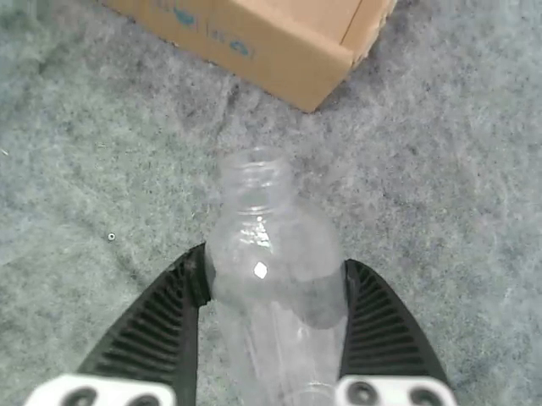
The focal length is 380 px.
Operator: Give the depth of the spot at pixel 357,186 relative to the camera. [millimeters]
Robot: Roughly 184 millimeters from the viewpoint.
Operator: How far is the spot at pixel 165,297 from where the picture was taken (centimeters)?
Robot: About 10.8 centimeters.
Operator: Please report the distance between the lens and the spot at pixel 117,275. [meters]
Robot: Maybe 0.160 meters.
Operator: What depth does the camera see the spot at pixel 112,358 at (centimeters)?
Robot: Roughly 8.5 centimeters from the viewpoint.
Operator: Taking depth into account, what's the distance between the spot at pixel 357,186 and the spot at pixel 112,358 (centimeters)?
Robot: Approximately 13.1 centimeters.
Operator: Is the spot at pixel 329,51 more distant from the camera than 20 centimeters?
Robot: no
